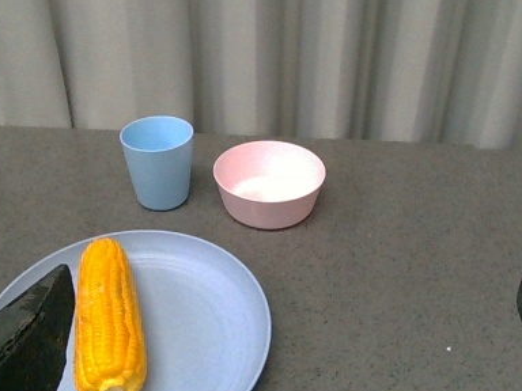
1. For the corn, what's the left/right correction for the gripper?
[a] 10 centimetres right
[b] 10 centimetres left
[b]
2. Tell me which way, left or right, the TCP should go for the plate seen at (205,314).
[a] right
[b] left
[b]
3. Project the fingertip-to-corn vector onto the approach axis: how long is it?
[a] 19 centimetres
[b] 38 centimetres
[a]
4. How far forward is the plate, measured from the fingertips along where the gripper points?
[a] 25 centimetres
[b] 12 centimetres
[a]
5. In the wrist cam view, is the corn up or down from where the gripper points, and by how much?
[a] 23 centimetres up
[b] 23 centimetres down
[b]
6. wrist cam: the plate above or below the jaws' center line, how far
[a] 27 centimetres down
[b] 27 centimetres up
[a]
